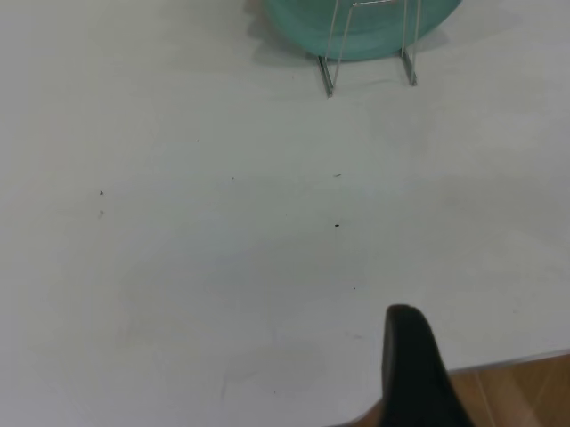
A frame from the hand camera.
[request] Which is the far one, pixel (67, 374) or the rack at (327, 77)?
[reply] The rack at (327, 77) lies farther out.
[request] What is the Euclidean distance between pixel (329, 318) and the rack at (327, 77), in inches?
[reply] 10.0in or so.
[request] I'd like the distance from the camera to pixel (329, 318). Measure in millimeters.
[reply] Close to 434mm.
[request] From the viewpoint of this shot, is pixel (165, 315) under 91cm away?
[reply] Yes.
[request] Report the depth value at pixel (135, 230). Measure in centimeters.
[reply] Roughly 47.8cm from the viewpoint.
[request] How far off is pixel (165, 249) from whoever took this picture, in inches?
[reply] Estimated at 18.4in.
